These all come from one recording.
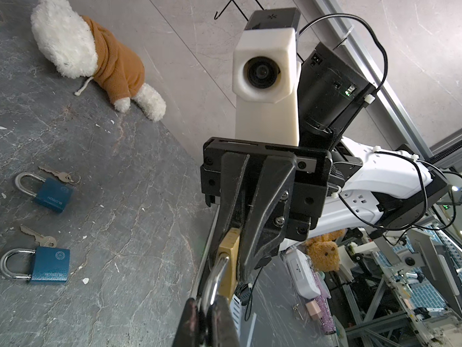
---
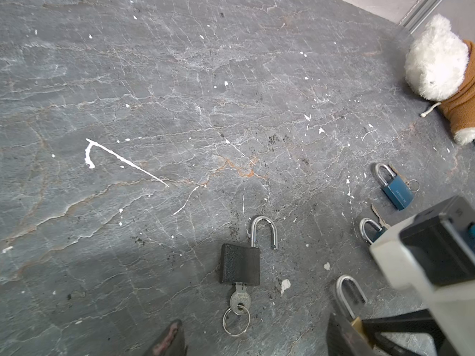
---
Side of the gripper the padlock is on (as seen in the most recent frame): right
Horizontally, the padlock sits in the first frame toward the left.
